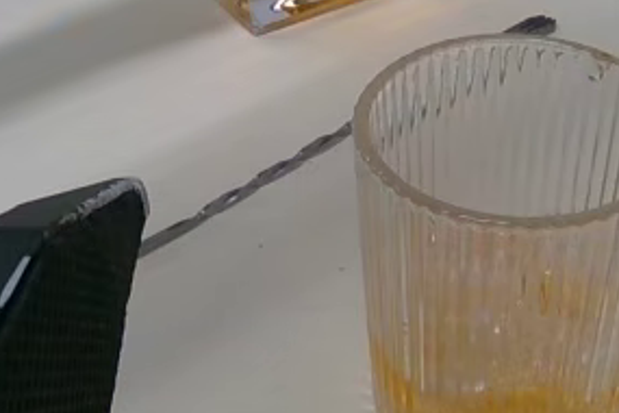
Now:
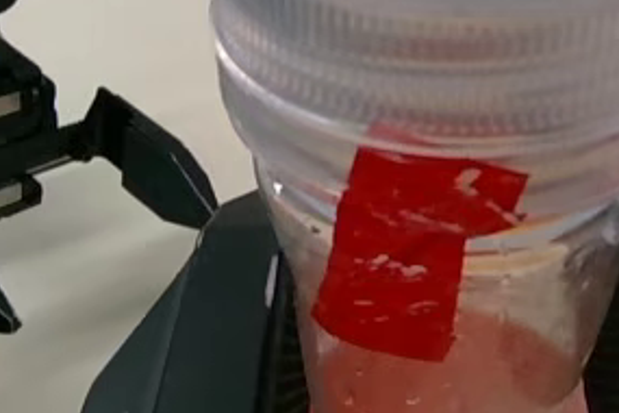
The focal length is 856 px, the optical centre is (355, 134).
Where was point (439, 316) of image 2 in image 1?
moved
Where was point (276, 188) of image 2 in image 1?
moved
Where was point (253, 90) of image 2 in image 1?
moved
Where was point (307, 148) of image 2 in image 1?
moved
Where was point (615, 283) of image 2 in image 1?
on the gripper
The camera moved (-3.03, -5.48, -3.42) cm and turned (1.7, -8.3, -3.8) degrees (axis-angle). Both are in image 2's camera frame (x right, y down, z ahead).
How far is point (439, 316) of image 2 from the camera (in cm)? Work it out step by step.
Match in image 1: it moved, so can't triangulate
Depth ≈ 6.5 cm
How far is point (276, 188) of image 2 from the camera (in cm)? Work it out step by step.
Match in image 1: it moved, so can't triangulate
Depth ≈ 6.6 cm
